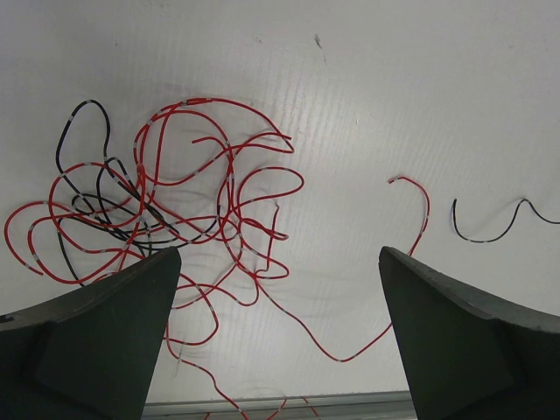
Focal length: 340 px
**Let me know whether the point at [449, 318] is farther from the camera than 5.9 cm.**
yes

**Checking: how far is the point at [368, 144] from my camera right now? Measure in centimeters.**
22.2 cm

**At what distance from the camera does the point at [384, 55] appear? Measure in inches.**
7.9 in

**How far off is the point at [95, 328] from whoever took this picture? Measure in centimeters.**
8.5 cm

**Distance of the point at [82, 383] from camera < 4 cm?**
no

